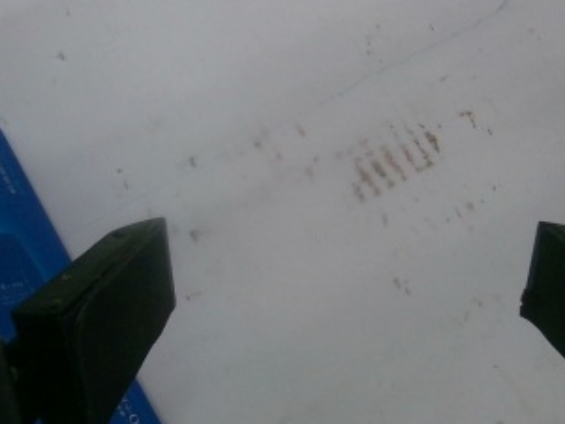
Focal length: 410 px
lens-to-spot at (136, 205) distance = 28 cm.
the spot at (59, 156) distance from viewpoint = 29 cm.
the spot at (363, 287) camera range = 28 cm.
the spot at (503, 72) camera distance = 29 cm.
Distance (the spot at (517, 224), the spot at (136, 205)) = 27 cm.
true distance the spot at (393, 314) to the spot at (363, 287) = 3 cm.
dist the spot at (30, 353) to the spot at (59, 156) = 26 cm.
the spot at (517, 224) camera depth = 28 cm.
